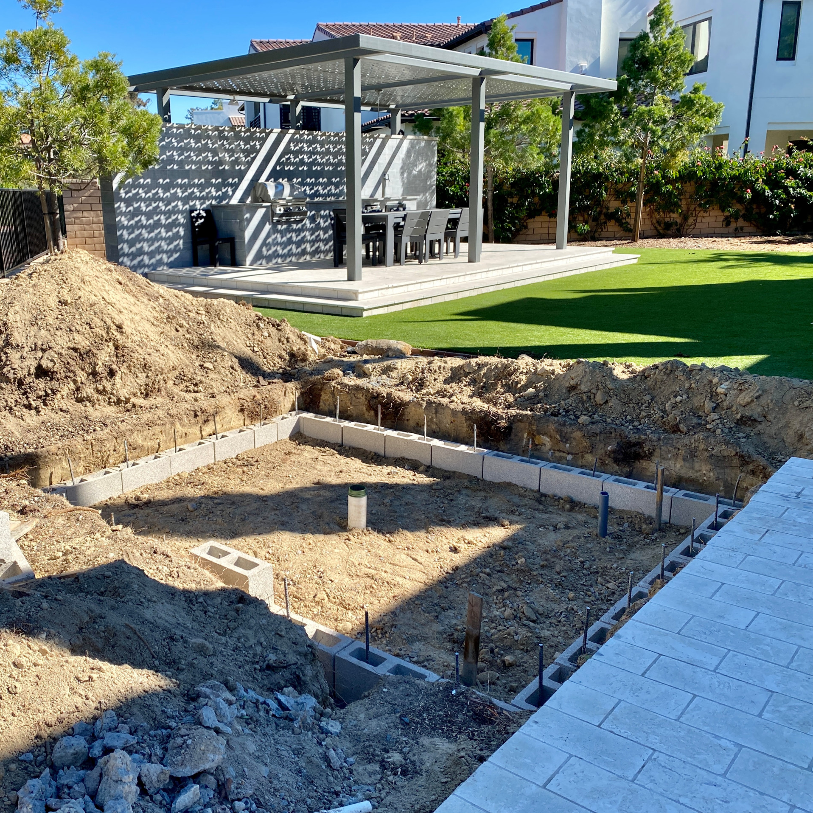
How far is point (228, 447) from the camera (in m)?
5.930
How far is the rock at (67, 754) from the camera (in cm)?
193.8
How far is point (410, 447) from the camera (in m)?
5.656
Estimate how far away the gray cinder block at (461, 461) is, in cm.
536.7
